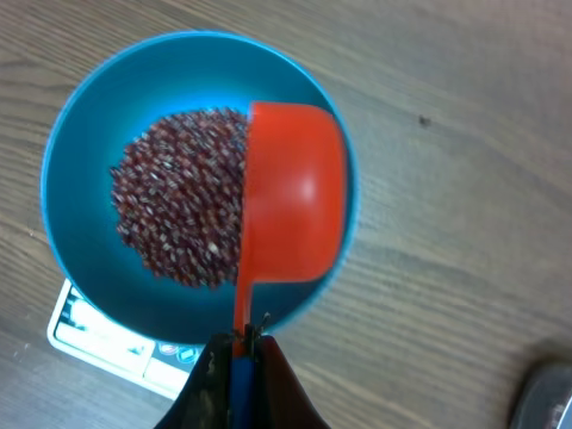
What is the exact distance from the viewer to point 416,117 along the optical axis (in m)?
0.316

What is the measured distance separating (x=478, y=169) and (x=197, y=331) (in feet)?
0.820

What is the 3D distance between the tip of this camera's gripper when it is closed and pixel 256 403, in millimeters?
24

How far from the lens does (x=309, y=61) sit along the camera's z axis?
1.014 ft

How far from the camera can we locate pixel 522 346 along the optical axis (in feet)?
1.049

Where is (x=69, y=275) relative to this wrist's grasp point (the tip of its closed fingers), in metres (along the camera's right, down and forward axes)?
(-0.104, -0.002, 0.097)

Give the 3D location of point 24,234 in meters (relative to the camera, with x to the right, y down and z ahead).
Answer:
(-0.206, 0.015, 0.286)

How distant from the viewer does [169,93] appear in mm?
238

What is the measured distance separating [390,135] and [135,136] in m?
0.194

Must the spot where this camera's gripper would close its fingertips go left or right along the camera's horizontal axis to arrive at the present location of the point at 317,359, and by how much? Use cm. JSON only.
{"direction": "right", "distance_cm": 3.2}

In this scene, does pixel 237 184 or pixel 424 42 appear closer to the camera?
pixel 237 184

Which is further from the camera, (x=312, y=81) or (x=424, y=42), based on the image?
(x=424, y=42)

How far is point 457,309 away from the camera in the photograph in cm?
31.6

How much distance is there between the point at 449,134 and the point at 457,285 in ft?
0.393

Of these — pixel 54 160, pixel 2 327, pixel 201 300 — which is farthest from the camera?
pixel 2 327

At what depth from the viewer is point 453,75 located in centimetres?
31.9

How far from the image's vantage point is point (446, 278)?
0.315 meters

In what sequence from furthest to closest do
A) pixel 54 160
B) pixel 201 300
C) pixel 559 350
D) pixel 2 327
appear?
pixel 559 350 > pixel 2 327 > pixel 201 300 > pixel 54 160

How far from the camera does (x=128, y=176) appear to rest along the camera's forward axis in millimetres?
245

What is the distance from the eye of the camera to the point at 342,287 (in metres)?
0.308

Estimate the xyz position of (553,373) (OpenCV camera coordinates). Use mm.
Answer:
(195, 116, 299)

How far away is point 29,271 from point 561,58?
1.500ft

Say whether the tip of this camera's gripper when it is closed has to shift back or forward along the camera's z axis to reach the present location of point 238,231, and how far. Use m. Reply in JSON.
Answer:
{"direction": "forward", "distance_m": 0.155}

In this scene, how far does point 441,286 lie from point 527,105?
0.161 metres

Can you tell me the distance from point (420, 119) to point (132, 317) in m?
0.256

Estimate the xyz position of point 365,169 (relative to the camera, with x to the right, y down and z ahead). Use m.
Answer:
(0.062, -0.035, 0.311)

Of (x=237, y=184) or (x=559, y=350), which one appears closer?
(x=237, y=184)
